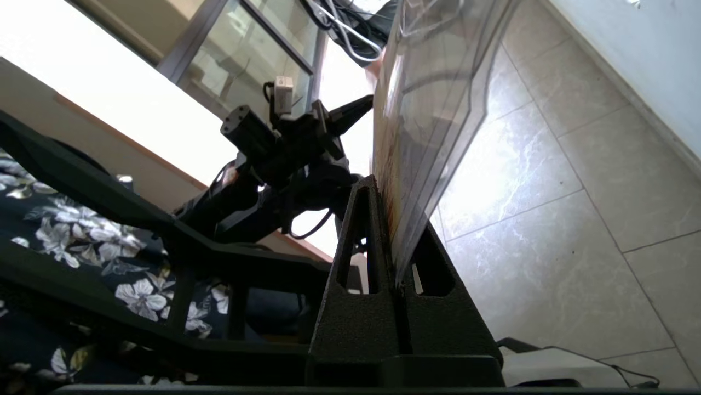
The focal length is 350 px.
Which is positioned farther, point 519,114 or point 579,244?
point 519,114

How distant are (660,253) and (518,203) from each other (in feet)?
1.601

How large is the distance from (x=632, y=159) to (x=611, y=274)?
0.438m

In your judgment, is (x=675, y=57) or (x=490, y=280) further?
(x=490, y=280)

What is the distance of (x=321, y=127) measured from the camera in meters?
0.503

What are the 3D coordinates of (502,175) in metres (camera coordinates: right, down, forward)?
(0.678, -0.099, 1.584)

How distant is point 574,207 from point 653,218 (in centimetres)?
23.0

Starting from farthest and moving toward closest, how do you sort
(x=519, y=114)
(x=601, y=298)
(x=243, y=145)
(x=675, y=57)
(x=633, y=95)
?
(x=519, y=114) > (x=633, y=95) > (x=601, y=298) > (x=675, y=57) > (x=243, y=145)

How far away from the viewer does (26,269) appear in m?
0.159

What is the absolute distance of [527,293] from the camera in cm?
125.5

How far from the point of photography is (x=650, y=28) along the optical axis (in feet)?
3.124

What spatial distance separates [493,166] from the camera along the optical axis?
164.2cm

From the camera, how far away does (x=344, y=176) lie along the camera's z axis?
1.802 ft

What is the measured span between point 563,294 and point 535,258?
15.9 cm

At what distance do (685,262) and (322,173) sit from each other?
1.146 m

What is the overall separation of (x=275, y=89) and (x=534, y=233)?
1.218m

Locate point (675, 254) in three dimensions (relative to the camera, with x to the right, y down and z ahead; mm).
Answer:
(967, 170, 1044)

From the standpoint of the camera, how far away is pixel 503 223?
1.458 m

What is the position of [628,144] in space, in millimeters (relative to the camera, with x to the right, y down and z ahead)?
(1021, -195, 1290)

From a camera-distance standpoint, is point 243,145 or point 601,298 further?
point 601,298

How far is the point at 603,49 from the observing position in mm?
1400

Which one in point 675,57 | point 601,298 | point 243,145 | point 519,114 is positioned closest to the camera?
point 243,145

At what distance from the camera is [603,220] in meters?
1.215
